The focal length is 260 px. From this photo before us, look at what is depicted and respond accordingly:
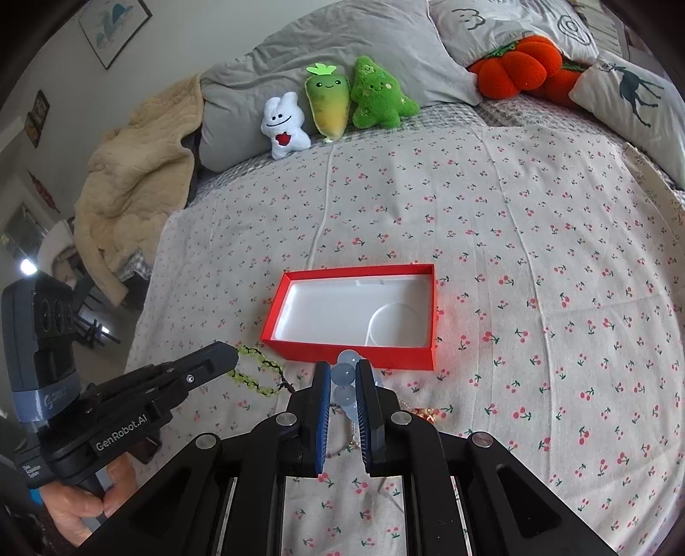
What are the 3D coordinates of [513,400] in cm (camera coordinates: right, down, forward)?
(15.8, 9.3, 19.6)

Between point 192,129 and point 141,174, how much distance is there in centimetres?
24.2

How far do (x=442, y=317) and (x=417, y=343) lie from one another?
0.209ft

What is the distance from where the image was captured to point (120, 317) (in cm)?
95.2

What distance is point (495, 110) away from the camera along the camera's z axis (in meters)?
0.472

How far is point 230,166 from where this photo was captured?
0.758 m

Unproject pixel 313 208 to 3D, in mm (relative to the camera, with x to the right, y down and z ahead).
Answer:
(-54, -162, 445)

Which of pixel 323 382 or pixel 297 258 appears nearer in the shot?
pixel 323 382

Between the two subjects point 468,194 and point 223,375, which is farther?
point 468,194

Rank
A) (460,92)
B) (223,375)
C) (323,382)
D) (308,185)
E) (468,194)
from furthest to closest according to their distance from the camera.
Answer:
1. (460,92)
2. (308,185)
3. (468,194)
4. (223,375)
5. (323,382)

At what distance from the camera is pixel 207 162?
28.74 inches

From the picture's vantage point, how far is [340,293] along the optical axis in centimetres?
29.5

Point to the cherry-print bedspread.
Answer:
[535,265]

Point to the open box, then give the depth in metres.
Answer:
(342, 314), 0.279 metres

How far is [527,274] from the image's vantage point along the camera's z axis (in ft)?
0.824

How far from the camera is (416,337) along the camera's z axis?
0.236m

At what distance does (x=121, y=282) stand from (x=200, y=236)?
771 mm

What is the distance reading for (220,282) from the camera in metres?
0.441

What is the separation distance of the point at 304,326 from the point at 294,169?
35.9 cm

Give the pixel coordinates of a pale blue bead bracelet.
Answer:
(345, 377)

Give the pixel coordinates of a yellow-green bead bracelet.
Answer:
(253, 377)
